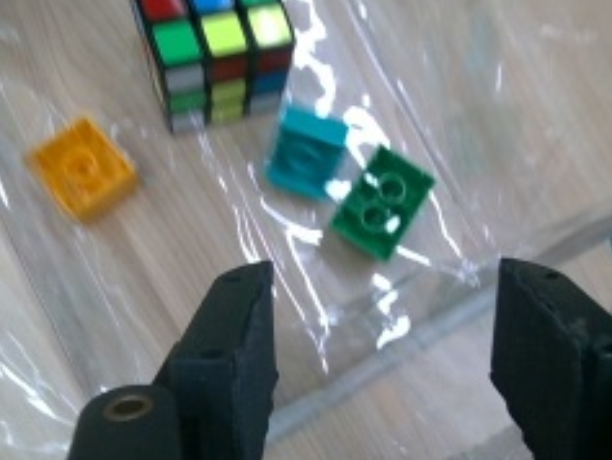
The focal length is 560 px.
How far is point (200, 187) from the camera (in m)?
0.260
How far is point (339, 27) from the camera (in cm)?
29.0
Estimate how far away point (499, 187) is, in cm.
29.4
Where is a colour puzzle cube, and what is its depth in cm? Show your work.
Location: (210, 11)
Endpoints: (149, 44), (284, 10)
Apparent span = √((284 − 149)² + (44 − 10)²) = 139 px
Real span ≈ 5.4 cm
Distance from the camera = focal length × real span / apparent span = 560 × 5.4 / 139 = 21.8 cm
